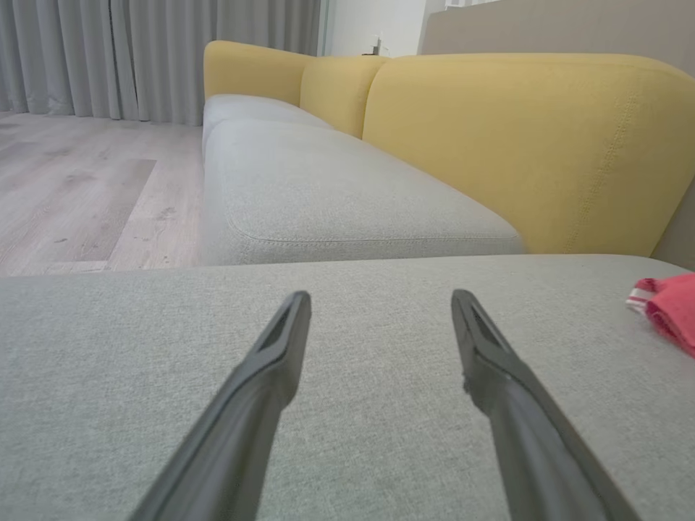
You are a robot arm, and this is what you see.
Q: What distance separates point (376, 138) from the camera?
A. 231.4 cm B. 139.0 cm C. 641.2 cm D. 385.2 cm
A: B
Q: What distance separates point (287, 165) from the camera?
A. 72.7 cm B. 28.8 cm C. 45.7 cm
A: A
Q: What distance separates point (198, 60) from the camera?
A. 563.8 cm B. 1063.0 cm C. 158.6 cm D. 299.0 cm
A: D
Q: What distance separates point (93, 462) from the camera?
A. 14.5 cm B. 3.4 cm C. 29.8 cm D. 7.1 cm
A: A
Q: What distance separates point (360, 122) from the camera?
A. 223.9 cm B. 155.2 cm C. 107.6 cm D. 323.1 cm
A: B
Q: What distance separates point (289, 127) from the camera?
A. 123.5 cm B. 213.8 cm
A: A
